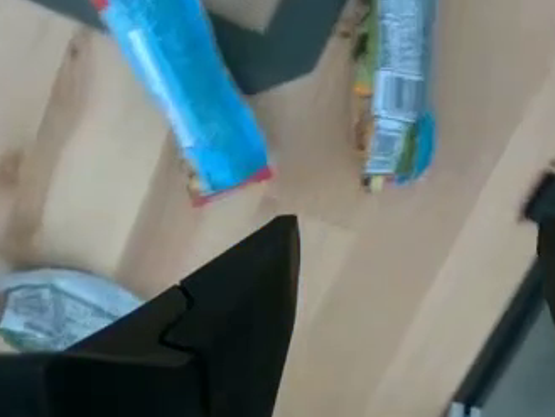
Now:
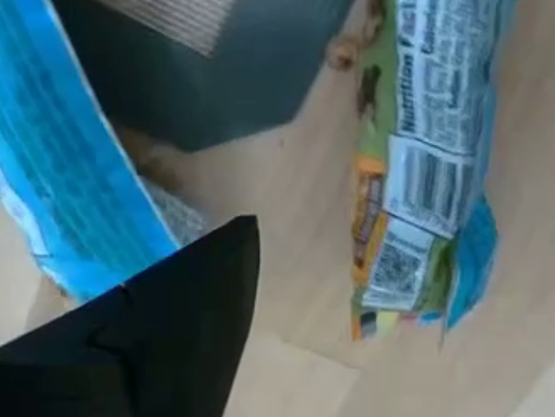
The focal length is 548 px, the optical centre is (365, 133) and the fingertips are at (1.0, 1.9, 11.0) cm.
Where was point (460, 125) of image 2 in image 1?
[414, 59]
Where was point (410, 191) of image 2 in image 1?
[388, 100]
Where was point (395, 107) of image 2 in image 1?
[378, 53]
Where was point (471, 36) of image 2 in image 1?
[417, 12]
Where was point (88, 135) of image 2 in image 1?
[219, 75]
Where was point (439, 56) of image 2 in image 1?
[402, 23]
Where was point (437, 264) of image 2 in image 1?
[407, 139]
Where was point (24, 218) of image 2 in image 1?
[179, 124]
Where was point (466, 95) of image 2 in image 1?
[417, 42]
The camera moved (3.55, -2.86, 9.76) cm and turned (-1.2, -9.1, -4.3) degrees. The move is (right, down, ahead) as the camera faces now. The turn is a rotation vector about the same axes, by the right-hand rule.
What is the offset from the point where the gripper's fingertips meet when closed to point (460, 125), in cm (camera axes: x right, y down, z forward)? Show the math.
Same point in image 1: (414, 59)
Lens distortion: small
Without the rotation = (414, 59) rotated by (1.2, 9.1, 4.3) degrees = (510, 52)
Parallax in y = 52 - 125 = -73 px
Pixels from centre = 52 - 133 = -81 px
Depth = (focal length * move down - pixels from centre * move ahead) / parallax = (548 * (-2.86) - (-81) * 9.76) / (-73) = (-1567.28 - (-790.56)) / (-73) = -776.72 / (-73) = 10.6 cm
Right of the camera = (x - centre x) * depth / focal length = (460 - 365) * 10.6 / 548 = 1.8 cm
Down from the camera = (y - centre y) * depth / focal length = (125 - 133) * 10.6 / 548 = -0.2 cm
From the fingertips = (right, down, depth) - fingertips = (1.8, -0.2, 10.6) - (1.0, 1.9, 11.0) = (0.8, -2.1, -0.4) cm
Between the fingers? no
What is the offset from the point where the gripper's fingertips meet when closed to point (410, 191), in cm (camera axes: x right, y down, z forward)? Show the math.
Same point in image 1: (388, 100)
Lens distortion: small
Without the rotation = (388, 100) rotated by (1.2, 9.1, 4.3) degrees = (479, 93)
Parallax in y = 93 - 191 = -98 px
Pixels from centre = 93 - 133 = -40 px
Depth = (focal length * move down - pixels from centre * move ahead) / parallax = (548 * (-2.86) - (-40) * 9.76) / (-98) = (-1567.28 - (-390.4)) / (-98) = -1176.88 / (-98) = 12.0 cm
Right of the camera = (x - centre x) * depth / focal length = (410 - 365) * 12.0 / 548 = 1.0 cm
Down from the camera = (y - centre y) * depth / focal length = (191 - 133) * 12.0 / 548 = 1.3 cm
From the fingertips = (right, down, depth) - fingertips = (1.0, 1.3, 12.0) - (1.0, 1.9, 11.0) = (0.0, -0.6, 1.0) cm
Between the fingers? maybe
